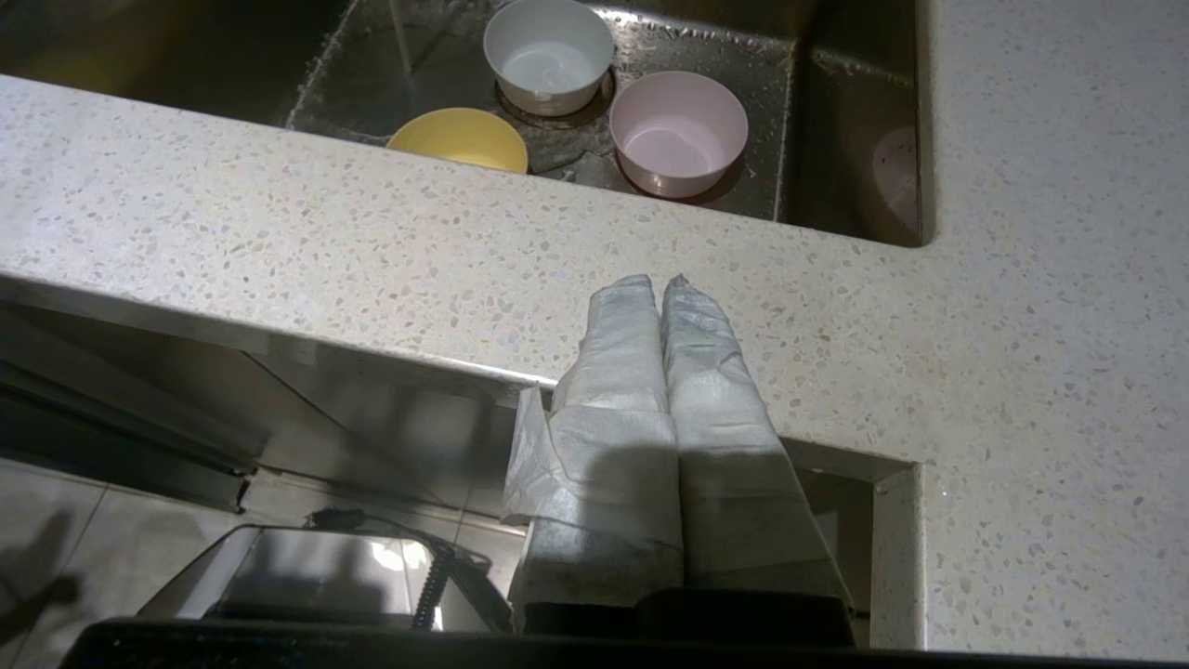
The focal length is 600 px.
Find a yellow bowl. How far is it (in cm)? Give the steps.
Location: (456, 133)
Opposite edges: (405, 124), (525, 146)
Size in the image = √((525 − 405)² + (146 − 124)²) = 122 px
Physical size ≈ 10.8 cm
Distance = focal length × physical size ÷ size in the image = 600 × 10.8 ÷ 122 = 53.1 cm
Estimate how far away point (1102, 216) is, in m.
0.281
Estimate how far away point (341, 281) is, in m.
0.255
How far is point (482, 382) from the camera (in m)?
0.248
